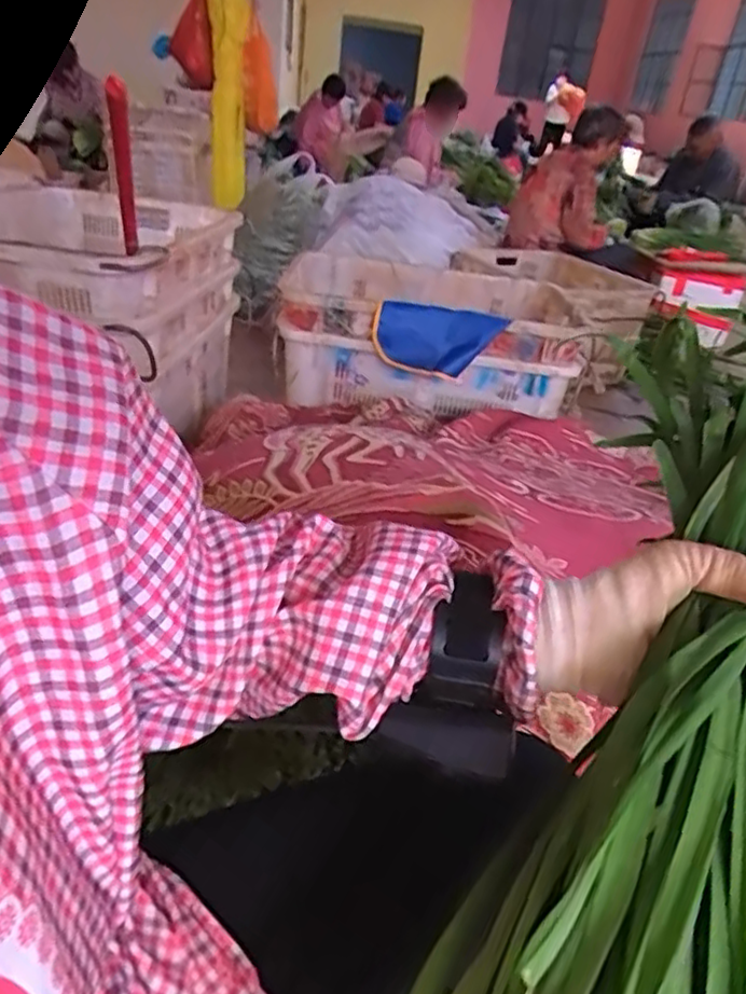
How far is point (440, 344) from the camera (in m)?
1.349
